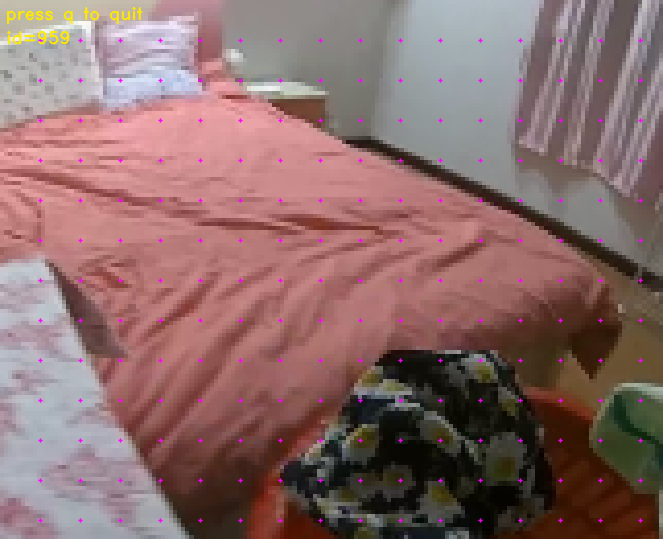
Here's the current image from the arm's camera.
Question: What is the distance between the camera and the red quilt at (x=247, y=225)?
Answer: 115.6 centimeters

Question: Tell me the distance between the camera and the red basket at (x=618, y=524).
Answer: 31.8 centimeters

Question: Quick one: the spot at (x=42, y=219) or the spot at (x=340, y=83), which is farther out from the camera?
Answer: the spot at (x=340, y=83)

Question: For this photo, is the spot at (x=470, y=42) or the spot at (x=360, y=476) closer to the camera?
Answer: the spot at (x=360, y=476)

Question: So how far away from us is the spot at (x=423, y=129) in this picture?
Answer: 300.1 centimeters

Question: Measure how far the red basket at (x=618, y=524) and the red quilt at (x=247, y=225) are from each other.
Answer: 95.5 centimeters

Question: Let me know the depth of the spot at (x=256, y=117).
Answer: 190.1 centimeters

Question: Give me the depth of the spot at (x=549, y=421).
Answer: 34.6 centimeters

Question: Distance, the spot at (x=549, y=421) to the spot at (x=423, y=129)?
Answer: 282.0 centimeters

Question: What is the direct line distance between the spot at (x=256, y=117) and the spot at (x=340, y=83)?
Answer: 125.6 centimeters

